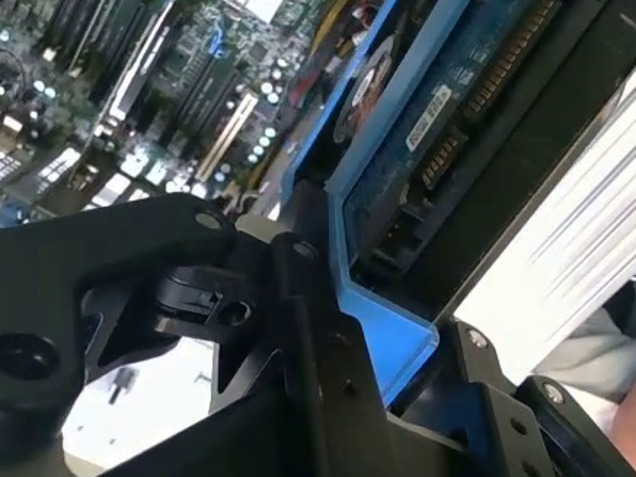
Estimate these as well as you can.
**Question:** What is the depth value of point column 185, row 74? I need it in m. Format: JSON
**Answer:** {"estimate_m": 0.461}

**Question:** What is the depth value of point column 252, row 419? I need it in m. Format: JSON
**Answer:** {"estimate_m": 0.079}

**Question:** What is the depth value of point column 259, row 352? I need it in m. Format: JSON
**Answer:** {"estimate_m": 0.098}

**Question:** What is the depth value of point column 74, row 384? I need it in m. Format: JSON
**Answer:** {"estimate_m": 0.069}

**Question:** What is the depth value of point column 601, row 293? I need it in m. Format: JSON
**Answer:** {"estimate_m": 0.573}

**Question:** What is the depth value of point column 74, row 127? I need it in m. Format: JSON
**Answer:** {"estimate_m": 0.484}

